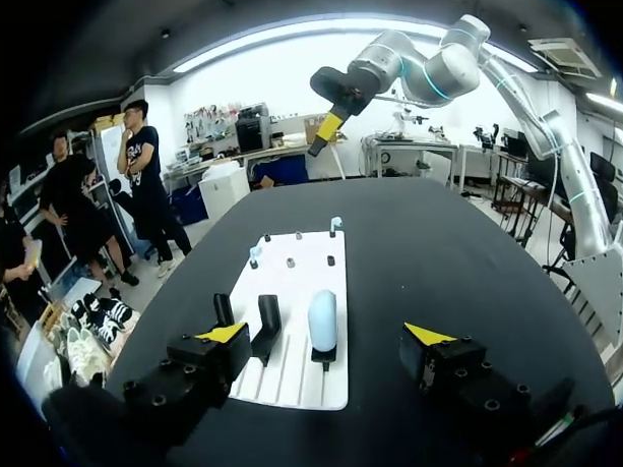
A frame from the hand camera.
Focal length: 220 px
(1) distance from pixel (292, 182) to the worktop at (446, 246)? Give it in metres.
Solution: 2.616 m
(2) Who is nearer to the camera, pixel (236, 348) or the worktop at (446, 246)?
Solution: pixel (236, 348)
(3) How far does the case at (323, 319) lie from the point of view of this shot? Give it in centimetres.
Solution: 16.1 cm
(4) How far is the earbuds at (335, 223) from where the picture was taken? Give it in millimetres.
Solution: 365 mm
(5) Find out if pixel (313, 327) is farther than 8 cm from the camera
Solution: yes
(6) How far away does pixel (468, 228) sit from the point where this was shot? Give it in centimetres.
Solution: 35.6 cm
